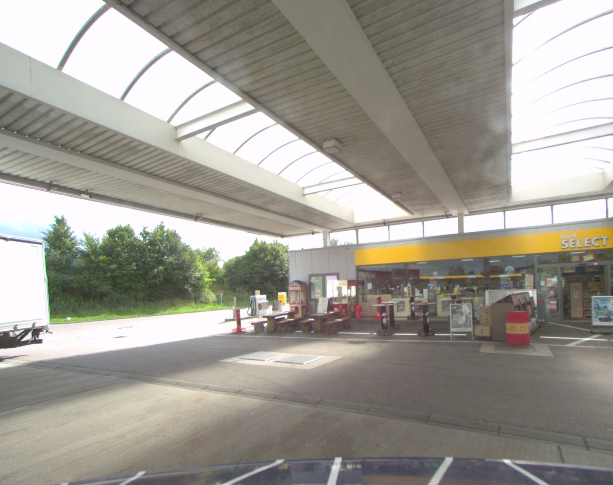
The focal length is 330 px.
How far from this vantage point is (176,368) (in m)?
7.97

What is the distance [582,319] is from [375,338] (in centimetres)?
982

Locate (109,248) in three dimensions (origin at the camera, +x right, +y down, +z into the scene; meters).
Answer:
(-17.17, 0.77, 30.99)

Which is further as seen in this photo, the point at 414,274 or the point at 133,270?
the point at 133,270

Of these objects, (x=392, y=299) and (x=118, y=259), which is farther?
(x=118, y=259)

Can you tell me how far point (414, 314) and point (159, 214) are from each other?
11723 mm

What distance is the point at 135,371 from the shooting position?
789 cm

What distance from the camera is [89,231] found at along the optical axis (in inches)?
1135

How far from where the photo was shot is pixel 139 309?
2971 centimetres

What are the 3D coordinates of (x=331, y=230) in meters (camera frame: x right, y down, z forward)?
(1.43, -0.60, 18.38)

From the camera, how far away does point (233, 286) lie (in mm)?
41505

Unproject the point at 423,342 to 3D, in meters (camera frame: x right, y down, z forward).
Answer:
(3.81, 3.23, 9.99)

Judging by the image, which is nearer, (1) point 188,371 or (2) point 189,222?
(1) point 188,371

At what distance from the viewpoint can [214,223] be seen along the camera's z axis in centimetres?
1631

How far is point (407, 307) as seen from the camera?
1555cm

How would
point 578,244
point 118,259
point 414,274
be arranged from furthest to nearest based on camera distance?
point 118,259, point 414,274, point 578,244

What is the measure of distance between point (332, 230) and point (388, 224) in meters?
3.09

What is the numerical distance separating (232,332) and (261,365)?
8.47 m

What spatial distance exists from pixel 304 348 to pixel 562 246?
1096 cm

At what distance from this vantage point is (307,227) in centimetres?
1683

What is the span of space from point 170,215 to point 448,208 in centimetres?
1144

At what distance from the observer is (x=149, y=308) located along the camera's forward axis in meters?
30.7

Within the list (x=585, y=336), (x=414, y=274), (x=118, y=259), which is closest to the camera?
(x=585, y=336)
